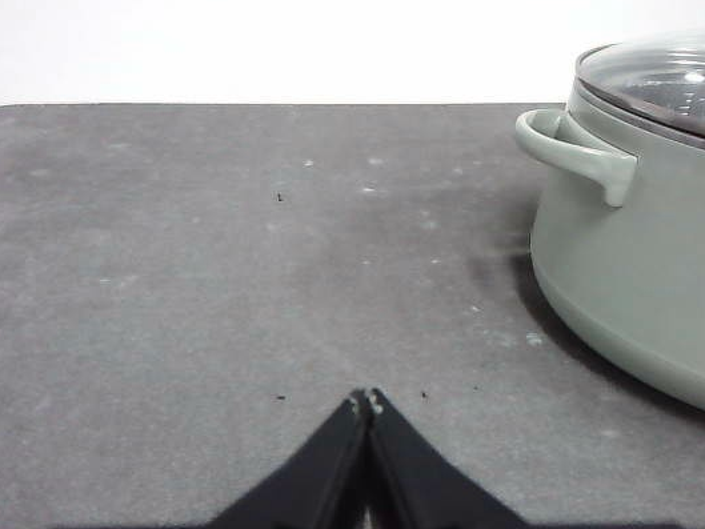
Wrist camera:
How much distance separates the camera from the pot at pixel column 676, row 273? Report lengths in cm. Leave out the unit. 26.5
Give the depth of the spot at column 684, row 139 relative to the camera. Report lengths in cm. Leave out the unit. 25.0
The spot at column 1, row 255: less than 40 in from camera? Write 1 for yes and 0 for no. 1
